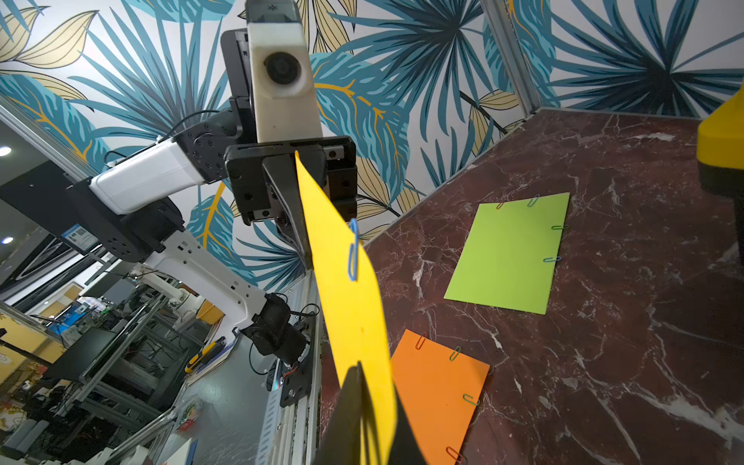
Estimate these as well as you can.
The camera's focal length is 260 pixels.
<question>Someone who gets it right says the lime green document is on which side of the gripper in the camera view, left or right?</question>
<answer>Right.</answer>
<question>If only the right half of the picture were kept, would the lime green document be cropped out?</question>
<answer>No.</answer>
